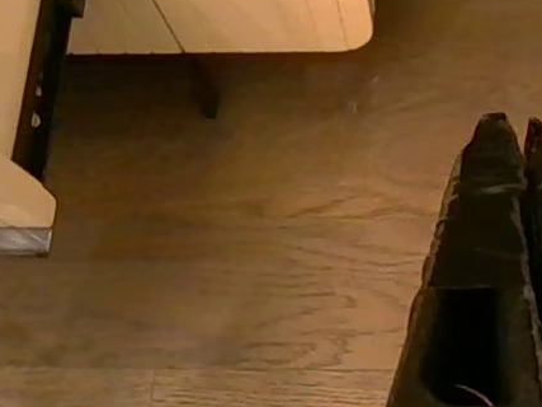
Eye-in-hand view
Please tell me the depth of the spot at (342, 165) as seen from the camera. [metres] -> about 0.631 meters
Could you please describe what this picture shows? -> A dark gripper reaches in from the right over a brown surface with visible grain, with pale, light-coloured furniture-like pieces at the top and left edges.
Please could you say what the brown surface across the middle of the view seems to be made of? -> Wood, or a wood-look material
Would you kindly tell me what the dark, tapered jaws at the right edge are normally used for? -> Gripping and picking up objects
